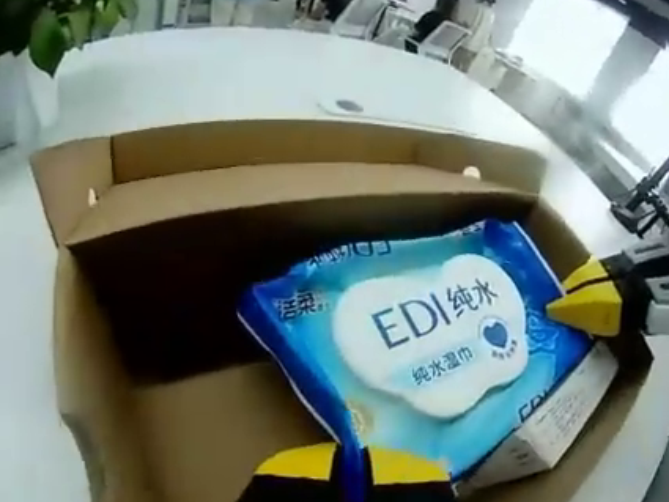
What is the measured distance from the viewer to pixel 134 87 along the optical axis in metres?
0.377

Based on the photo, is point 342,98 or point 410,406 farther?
point 342,98

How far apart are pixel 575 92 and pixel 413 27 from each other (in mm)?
2600

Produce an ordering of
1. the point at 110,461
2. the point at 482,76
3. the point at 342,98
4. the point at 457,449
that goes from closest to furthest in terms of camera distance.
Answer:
1. the point at 110,461
2. the point at 457,449
3. the point at 342,98
4. the point at 482,76

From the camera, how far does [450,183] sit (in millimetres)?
211

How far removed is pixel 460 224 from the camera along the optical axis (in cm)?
19.5

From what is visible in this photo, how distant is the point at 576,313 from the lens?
15.0 cm

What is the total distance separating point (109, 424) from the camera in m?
0.084

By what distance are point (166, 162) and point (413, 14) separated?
11.819 ft

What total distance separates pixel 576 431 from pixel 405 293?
0.386 feet

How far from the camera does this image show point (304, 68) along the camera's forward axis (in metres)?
0.536

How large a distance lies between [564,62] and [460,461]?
5.155 metres

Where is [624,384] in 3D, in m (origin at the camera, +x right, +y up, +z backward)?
(0.186, -0.079, -0.139)

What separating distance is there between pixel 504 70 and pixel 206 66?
14.976ft

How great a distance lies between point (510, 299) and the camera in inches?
6.37

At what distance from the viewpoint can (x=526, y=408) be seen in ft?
0.415

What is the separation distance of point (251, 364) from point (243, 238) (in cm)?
7.6

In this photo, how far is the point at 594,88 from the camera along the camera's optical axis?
294.4cm

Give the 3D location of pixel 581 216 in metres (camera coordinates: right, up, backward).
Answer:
(0.434, 0.076, -0.468)

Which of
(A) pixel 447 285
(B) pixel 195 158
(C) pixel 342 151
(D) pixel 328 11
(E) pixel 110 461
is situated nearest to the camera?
(E) pixel 110 461

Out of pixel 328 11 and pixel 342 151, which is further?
pixel 328 11

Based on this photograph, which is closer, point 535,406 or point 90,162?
point 535,406

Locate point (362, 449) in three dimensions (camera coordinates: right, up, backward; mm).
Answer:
(9, -65, -95)
